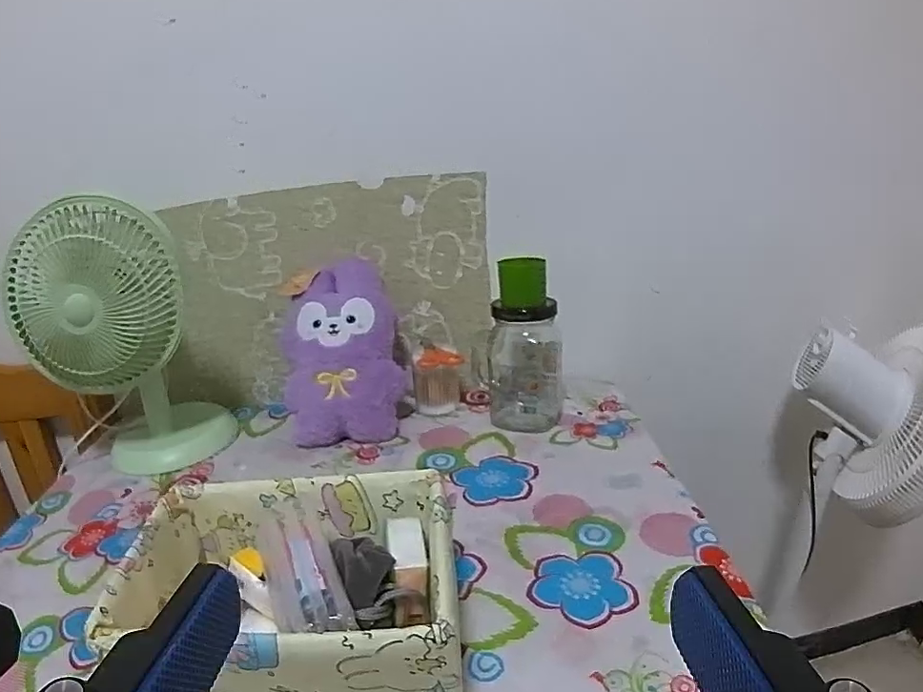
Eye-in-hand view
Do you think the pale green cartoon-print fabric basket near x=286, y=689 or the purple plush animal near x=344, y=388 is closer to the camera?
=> the pale green cartoon-print fabric basket
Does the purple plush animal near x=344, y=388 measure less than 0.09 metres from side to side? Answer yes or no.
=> no
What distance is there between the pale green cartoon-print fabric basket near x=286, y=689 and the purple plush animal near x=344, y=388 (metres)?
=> about 0.410 metres
